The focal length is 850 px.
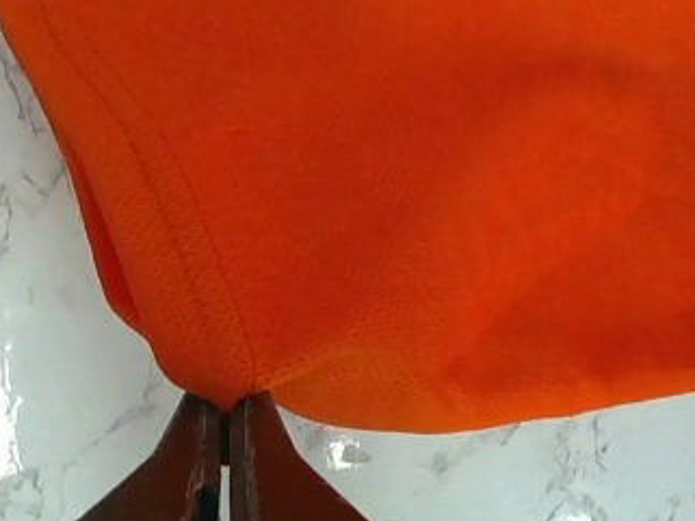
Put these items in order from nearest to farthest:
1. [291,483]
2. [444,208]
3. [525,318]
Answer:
[291,483]
[444,208]
[525,318]

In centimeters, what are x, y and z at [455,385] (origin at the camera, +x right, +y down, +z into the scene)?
(3.2, 3.8, 25.9)

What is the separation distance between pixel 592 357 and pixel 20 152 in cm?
18.4

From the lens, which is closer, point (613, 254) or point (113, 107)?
point (113, 107)

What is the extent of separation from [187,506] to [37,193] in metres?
0.158

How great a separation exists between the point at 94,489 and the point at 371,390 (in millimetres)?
92

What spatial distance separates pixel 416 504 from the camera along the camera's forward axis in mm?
298

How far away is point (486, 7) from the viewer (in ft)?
0.817

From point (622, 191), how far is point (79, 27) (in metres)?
0.170

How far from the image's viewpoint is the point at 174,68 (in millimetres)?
217

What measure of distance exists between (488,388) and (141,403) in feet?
0.346

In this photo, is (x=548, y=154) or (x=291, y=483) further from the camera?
(x=548, y=154)

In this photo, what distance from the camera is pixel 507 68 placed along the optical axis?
25.5 cm

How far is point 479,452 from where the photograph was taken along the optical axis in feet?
0.986

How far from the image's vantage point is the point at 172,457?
4.08 inches

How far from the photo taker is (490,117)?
0.827ft

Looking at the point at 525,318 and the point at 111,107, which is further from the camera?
the point at 525,318

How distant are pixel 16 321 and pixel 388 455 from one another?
0.429 ft

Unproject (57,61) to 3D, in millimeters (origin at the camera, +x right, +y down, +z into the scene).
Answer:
(-71, -49, 201)

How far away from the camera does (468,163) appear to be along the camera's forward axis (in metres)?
0.249

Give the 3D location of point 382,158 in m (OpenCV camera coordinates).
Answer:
(0.009, -0.028, 0.240)

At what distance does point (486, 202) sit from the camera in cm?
25.1

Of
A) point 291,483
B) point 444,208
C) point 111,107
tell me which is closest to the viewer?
point 291,483
